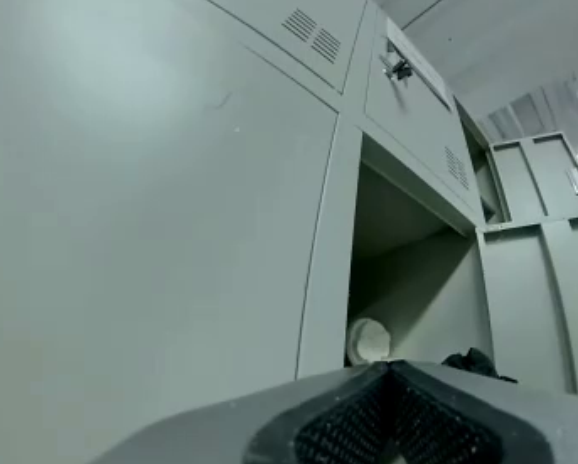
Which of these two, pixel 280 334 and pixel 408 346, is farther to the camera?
pixel 408 346

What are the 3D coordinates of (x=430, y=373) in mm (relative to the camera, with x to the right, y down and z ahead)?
(51, 57, 80)

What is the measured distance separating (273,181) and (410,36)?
1.745m

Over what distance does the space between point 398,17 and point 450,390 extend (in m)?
1.815

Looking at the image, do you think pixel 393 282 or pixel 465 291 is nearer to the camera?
pixel 465 291

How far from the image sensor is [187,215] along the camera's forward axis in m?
0.126

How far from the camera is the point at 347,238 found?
0.171 meters

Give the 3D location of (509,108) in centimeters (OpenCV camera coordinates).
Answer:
(350.1, -219.6, 292.6)

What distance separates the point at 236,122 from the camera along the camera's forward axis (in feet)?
0.518

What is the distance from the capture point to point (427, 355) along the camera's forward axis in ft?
1.092

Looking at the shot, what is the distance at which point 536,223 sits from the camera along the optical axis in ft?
0.809

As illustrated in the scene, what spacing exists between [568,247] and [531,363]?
6.89 inches

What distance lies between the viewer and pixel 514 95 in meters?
1.032

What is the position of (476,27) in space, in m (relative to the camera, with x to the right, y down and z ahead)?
(0.997, -1.280, 1.002)

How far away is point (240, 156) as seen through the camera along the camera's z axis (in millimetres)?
151

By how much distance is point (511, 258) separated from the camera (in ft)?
0.875

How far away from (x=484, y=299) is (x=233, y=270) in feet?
1.125

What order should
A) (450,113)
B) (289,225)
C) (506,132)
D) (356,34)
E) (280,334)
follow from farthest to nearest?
1. (506,132)
2. (450,113)
3. (356,34)
4. (289,225)
5. (280,334)

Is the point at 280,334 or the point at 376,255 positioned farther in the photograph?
the point at 376,255

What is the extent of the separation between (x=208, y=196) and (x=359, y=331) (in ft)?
1.131

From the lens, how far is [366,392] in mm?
82

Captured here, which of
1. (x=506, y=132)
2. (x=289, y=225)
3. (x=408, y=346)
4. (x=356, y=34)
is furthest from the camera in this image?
(x=506, y=132)

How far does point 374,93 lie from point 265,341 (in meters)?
0.287
